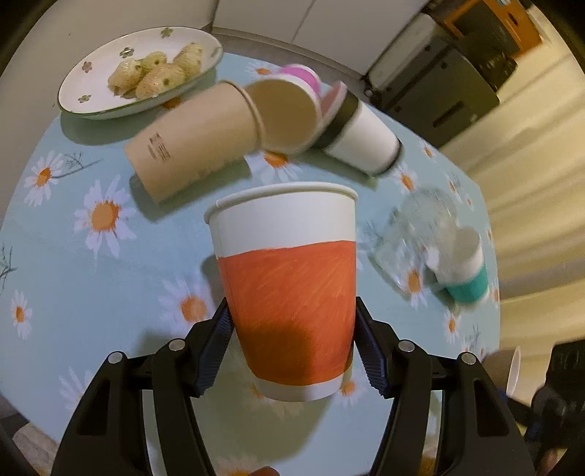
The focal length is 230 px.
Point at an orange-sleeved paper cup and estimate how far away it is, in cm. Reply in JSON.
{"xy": [283, 242], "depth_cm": 7.9}
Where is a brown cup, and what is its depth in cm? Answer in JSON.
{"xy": [214, 127], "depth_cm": 12.3}
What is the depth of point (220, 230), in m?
0.09
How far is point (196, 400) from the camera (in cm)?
12.2
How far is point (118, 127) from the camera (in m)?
0.15
